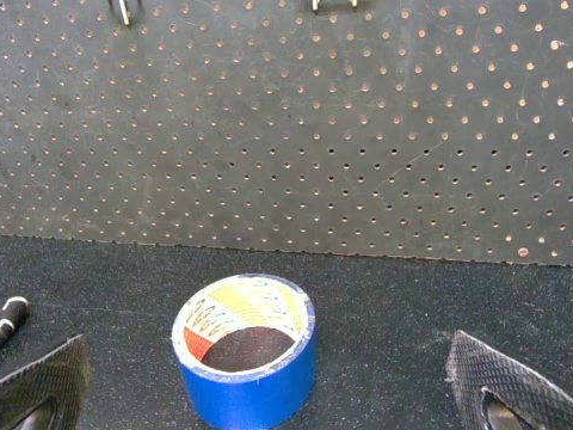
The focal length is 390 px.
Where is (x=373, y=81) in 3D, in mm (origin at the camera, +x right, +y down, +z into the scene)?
(67, -104, 309)

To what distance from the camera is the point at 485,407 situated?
0.085m

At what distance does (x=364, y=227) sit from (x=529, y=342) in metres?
0.152

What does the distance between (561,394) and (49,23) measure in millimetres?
411

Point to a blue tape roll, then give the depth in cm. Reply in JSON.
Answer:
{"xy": [245, 348], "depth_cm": 28.9}

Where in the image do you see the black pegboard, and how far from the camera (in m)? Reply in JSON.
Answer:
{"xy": [367, 133], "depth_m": 0.327}

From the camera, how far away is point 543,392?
71mm

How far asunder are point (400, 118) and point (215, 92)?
0.508ft

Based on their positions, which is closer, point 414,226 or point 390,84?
point 390,84

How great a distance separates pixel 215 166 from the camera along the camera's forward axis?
1.188 ft

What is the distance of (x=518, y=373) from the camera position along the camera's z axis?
0.256 feet

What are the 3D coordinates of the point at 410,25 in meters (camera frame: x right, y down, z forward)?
(0.089, -0.137, 0.288)

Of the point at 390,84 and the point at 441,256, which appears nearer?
the point at 390,84

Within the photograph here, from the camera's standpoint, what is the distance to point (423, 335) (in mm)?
293

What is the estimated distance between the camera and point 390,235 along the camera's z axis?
0.365m

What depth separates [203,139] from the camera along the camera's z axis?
1.155 ft

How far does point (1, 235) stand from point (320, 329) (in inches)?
15.40

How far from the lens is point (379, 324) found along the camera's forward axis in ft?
0.995

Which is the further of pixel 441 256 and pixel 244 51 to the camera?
pixel 441 256
